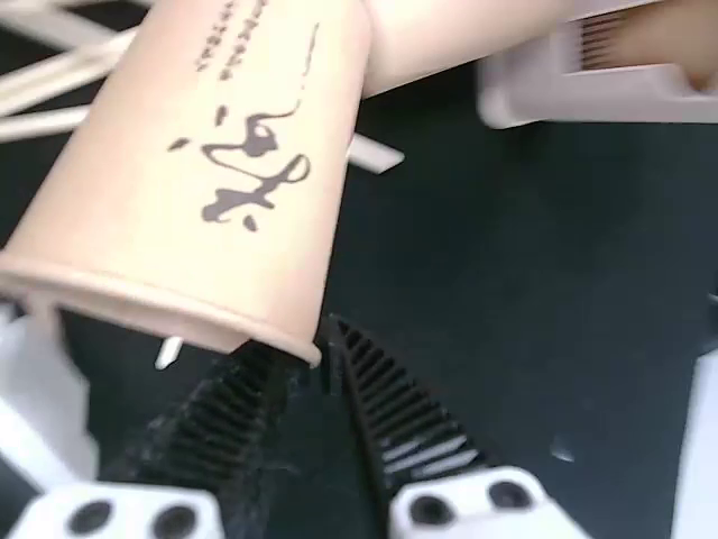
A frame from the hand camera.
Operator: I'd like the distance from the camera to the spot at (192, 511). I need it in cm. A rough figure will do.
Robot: 7 cm
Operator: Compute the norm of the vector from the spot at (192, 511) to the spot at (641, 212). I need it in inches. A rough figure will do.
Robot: 15 in
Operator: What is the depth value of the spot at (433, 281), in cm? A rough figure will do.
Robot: 30 cm
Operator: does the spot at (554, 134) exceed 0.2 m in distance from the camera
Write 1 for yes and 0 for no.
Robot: 1
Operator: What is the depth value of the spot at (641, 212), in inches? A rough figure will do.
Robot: 14 in
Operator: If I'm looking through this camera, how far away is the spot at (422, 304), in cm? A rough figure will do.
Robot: 31 cm
